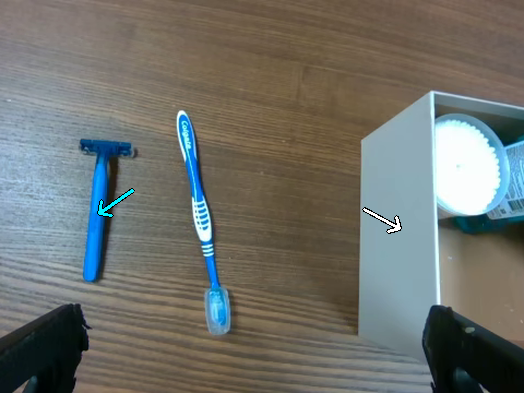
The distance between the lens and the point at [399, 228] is 264mm.
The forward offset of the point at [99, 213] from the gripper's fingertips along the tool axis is 168mm.
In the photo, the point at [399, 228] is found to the right of the gripper.
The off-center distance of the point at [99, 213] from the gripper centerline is 120mm to the left.
